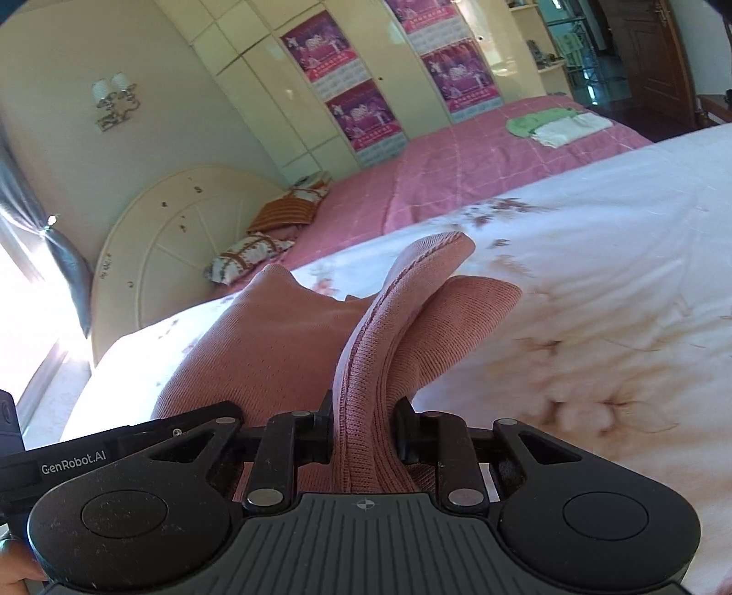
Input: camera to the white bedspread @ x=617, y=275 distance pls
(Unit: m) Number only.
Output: 0.23
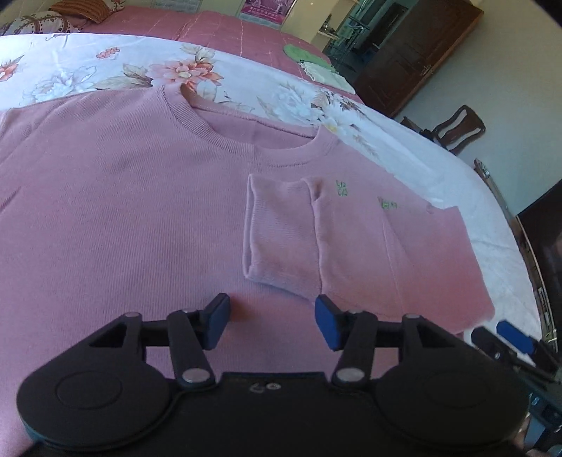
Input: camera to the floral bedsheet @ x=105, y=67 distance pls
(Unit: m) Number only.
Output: 0.21
